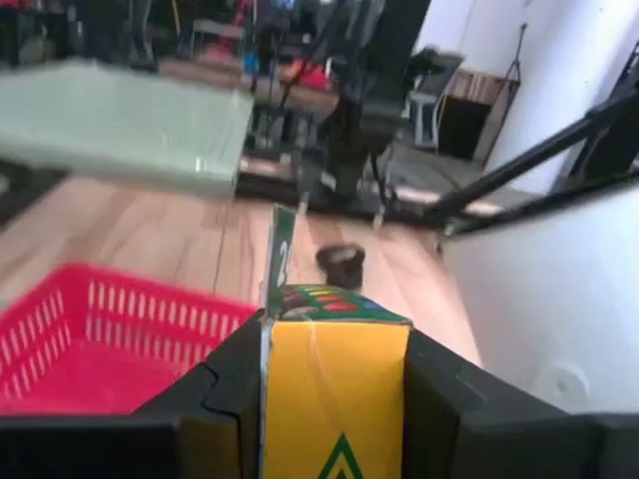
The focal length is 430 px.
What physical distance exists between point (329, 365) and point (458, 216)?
2.025ft

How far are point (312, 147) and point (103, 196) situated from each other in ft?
1.13

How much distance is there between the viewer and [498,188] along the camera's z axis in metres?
0.63

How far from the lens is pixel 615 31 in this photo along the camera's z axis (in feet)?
12.01

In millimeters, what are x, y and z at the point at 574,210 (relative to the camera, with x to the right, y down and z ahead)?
(104, -12, 186)

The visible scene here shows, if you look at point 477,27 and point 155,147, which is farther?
point 477,27

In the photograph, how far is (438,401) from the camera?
0.215ft

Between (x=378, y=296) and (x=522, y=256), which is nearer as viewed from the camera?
(x=522, y=256)

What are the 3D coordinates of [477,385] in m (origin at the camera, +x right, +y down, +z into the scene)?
(0.024, 0.022, 0.067)

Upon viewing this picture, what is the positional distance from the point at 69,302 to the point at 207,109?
0.721 feet

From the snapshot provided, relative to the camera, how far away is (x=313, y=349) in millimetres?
80

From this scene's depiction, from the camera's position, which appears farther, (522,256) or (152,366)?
(152,366)

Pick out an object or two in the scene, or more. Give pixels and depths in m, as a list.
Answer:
- crayon box (332, 386): 0.079 m

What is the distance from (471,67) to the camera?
4.58m

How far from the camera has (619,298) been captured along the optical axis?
18.8 centimetres

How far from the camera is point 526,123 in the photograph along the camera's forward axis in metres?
4.43

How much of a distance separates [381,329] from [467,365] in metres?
0.02

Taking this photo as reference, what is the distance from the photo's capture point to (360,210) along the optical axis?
1.987 feet
